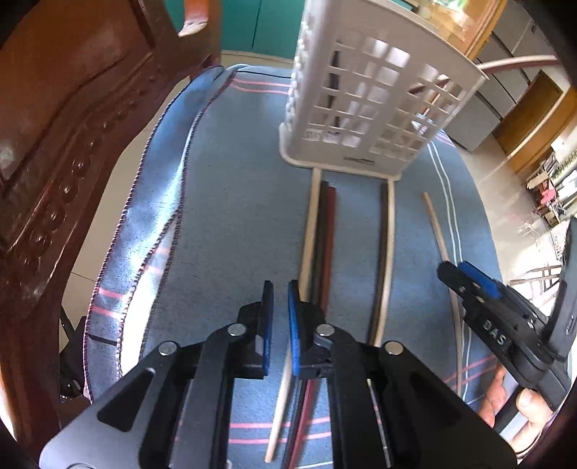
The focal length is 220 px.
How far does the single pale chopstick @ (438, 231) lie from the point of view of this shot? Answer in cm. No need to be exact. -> approx. 19 centimetres
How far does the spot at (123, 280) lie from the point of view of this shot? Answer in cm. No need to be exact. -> approx. 12 centimetres
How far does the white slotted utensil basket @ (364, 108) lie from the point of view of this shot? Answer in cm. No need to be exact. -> approx. 14 centimetres
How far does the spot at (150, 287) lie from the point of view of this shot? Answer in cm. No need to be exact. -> approx. 12 centimetres
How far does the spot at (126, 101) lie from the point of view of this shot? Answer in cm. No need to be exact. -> approx. 9 centimetres
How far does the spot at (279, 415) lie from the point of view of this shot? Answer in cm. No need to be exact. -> approx. 11 centimetres
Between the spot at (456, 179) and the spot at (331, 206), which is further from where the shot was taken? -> the spot at (456, 179)
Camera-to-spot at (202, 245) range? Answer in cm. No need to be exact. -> approx. 15 centimetres
